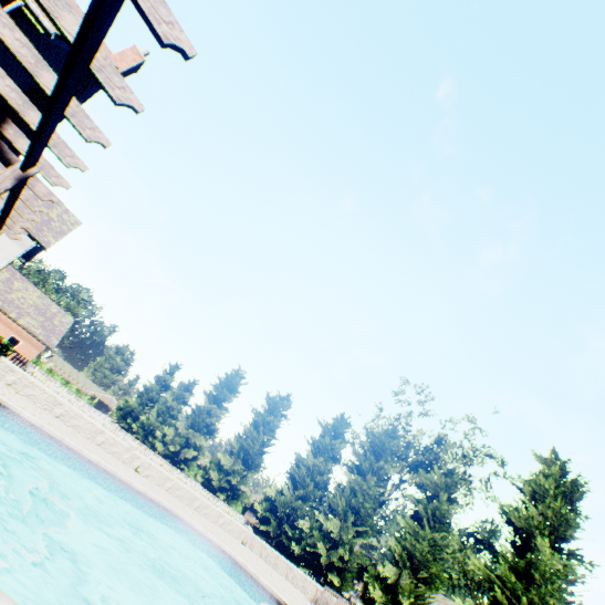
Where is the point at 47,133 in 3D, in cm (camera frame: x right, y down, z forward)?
(-224, -147, 316)

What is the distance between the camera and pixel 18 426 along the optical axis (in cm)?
1179

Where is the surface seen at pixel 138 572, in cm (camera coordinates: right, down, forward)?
(-676, 1118, 1430)

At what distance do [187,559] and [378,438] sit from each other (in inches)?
588

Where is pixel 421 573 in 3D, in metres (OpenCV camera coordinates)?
(6.85, 15.59, 19.79)

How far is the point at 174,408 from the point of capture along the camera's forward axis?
4507 centimetres

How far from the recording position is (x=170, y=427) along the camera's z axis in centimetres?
3709

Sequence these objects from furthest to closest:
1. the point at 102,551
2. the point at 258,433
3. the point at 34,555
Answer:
the point at 258,433
the point at 102,551
the point at 34,555

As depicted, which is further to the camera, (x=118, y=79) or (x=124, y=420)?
(x=124, y=420)

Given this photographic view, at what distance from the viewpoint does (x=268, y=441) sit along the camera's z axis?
33353 millimetres

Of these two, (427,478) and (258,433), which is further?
(258,433)

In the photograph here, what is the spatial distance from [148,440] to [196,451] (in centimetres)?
948

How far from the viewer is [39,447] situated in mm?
12168

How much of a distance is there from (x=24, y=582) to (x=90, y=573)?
134 inches

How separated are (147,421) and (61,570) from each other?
34.0 m

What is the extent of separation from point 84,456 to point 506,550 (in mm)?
20892

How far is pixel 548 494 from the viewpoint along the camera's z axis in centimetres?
1901

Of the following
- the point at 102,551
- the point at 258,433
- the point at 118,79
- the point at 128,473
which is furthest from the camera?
the point at 258,433

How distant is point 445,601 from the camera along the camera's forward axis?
122ft

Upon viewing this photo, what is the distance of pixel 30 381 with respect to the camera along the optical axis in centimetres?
1598

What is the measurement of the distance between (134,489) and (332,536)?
47.4 feet

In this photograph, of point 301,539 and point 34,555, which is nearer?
point 34,555

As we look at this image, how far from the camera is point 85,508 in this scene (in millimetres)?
13085
